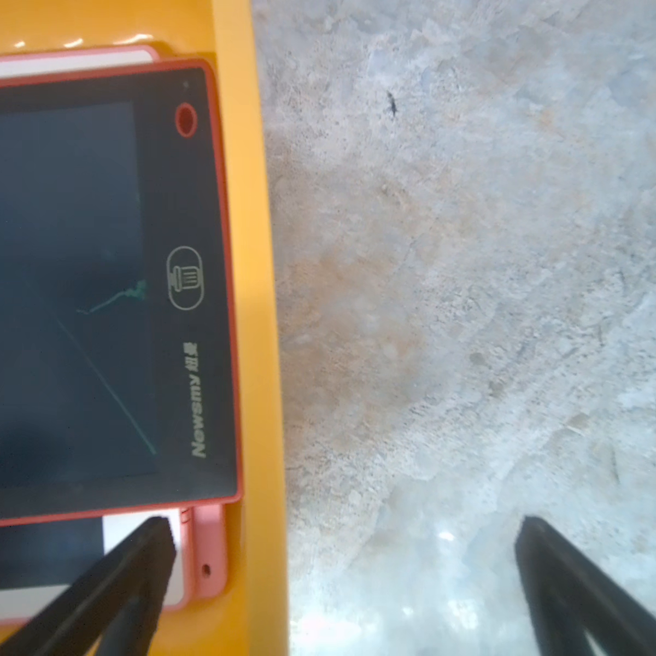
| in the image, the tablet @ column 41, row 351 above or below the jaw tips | above |
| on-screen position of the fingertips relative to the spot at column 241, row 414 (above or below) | below |
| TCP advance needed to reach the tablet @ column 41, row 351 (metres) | 0.031 |
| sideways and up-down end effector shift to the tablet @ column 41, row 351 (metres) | left by 0.093, then up by 0.033 |
